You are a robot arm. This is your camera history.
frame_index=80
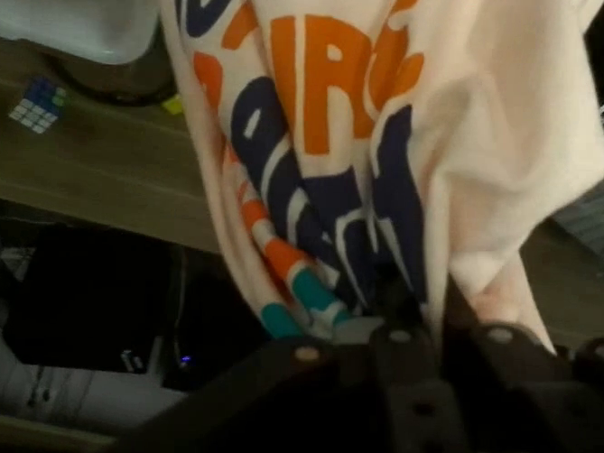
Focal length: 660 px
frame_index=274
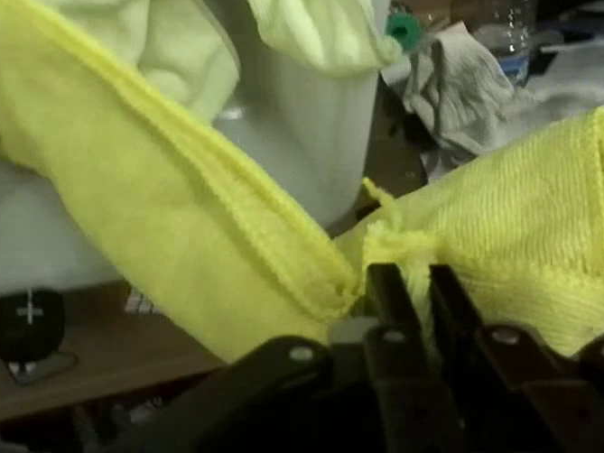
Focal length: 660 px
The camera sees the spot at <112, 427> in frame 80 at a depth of 286.1 cm.
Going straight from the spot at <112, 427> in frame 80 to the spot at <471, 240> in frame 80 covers 297.4 cm.
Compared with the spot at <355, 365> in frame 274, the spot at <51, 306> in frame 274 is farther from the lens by 71.6 cm.
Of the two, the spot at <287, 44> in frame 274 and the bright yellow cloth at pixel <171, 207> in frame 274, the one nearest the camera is the bright yellow cloth at pixel <171, 207> in frame 274.
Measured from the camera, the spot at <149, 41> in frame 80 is 49.0 cm away.
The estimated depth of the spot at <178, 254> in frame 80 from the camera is 270.7 cm.
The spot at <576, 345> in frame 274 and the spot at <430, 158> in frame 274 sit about 74.9 cm from each other.
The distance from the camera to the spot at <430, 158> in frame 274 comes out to 89.3 cm.
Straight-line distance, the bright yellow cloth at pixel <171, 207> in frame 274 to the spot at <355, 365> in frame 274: 9.4 cm.
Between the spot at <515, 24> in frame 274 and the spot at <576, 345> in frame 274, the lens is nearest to the spot at <576, 345> in frame 274.
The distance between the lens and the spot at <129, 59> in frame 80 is 49.9 cm.
